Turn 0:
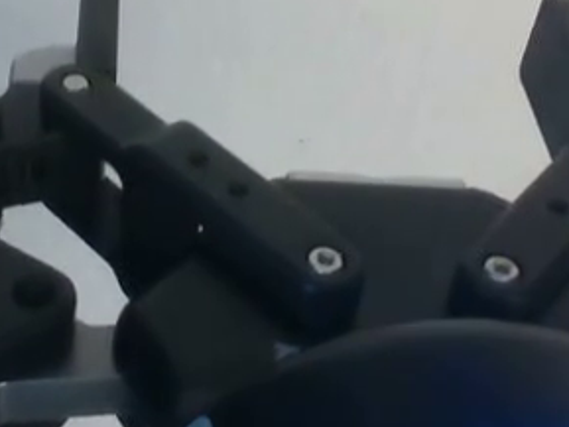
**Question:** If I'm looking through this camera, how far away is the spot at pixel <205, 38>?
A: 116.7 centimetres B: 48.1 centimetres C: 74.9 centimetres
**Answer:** B

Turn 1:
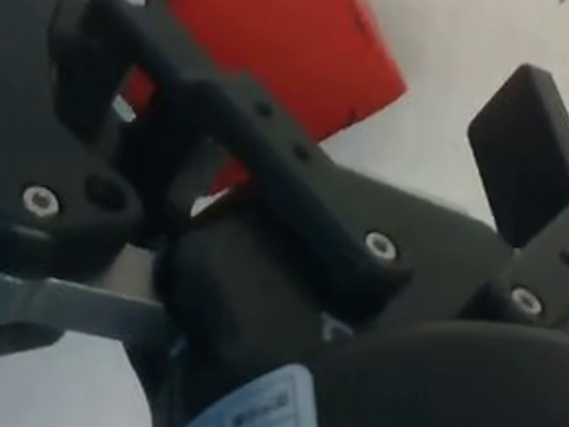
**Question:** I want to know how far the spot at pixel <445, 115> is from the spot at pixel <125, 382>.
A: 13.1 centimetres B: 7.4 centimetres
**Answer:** A

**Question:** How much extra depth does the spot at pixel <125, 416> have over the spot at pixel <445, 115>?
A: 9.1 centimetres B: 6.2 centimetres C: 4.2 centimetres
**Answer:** B

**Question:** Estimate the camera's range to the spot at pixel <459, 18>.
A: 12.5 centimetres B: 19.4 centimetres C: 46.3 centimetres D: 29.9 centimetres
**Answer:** D

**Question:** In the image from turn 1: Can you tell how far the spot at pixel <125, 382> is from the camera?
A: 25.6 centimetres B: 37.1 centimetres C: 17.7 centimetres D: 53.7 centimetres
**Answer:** B

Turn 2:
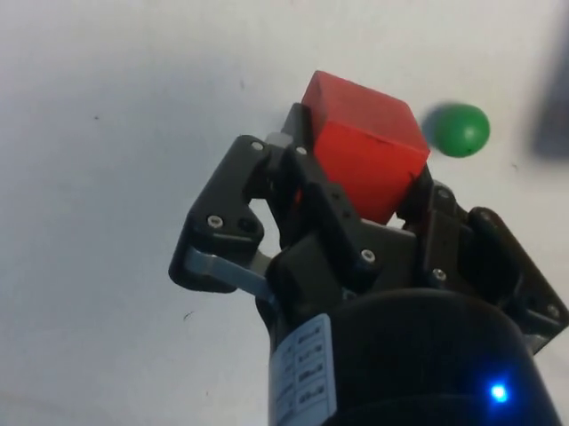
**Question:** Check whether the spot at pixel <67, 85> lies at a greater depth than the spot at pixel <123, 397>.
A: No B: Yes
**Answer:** A

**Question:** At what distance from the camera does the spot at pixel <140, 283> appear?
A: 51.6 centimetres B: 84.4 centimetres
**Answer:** A

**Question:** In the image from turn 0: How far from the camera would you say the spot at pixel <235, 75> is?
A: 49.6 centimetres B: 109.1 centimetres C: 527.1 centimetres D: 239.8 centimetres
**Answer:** A

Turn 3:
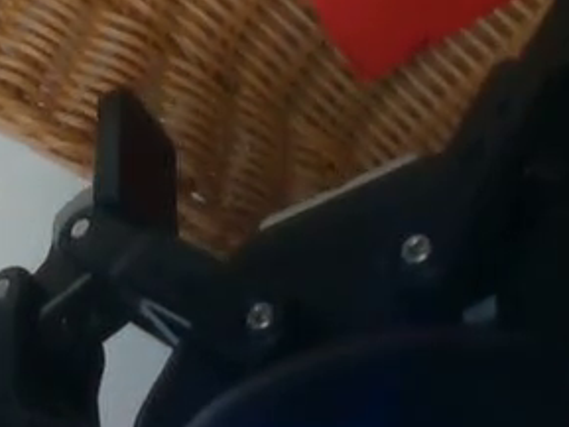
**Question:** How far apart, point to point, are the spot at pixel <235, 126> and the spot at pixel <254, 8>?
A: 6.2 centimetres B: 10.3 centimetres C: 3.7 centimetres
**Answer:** C

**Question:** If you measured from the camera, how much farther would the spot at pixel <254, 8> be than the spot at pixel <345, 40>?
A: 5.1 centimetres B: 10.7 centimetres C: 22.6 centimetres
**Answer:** A

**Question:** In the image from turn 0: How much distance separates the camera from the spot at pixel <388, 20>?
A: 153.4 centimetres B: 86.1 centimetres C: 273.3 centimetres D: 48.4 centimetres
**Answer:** D

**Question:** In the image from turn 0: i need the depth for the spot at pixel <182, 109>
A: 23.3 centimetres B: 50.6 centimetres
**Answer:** B

